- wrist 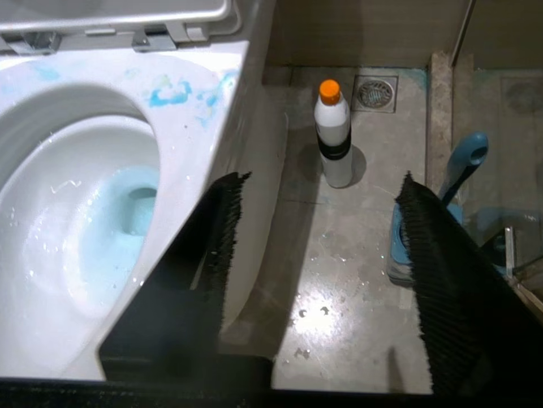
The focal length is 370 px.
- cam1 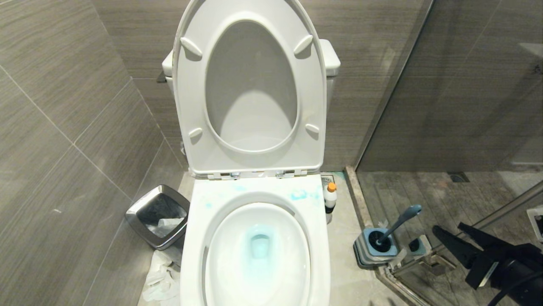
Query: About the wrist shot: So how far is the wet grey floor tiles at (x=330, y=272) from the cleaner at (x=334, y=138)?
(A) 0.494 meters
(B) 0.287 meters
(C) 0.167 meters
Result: B
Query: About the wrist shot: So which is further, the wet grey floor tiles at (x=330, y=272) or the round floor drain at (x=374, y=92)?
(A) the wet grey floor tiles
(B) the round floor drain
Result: B
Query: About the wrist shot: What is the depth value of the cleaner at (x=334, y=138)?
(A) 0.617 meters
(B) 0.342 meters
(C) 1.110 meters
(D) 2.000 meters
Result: A
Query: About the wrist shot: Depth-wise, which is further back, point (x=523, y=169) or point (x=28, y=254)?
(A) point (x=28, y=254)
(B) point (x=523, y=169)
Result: B
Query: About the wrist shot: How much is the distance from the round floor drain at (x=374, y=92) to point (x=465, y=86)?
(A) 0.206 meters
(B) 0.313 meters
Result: A
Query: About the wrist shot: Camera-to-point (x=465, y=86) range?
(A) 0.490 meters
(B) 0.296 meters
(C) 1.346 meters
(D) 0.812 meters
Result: D
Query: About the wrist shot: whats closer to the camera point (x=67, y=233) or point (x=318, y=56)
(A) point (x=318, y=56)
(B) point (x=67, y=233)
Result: B
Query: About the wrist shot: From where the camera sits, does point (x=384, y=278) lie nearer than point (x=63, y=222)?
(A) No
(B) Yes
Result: A
